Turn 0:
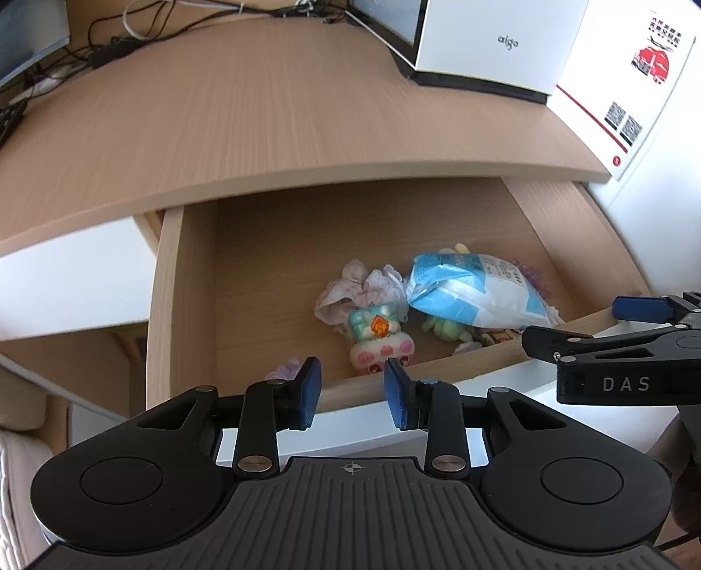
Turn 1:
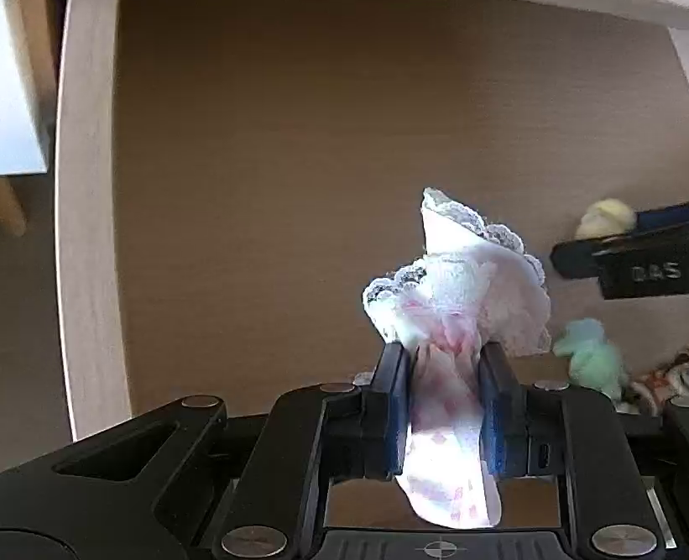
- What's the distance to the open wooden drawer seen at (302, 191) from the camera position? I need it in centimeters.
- 29.8 cm
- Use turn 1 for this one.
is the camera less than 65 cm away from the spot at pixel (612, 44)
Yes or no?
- yes
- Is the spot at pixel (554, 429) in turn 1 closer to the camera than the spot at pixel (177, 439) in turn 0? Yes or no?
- no
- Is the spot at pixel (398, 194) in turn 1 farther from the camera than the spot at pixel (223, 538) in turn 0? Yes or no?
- yes
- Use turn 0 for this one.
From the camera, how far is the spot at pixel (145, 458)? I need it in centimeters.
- 5.6 cm
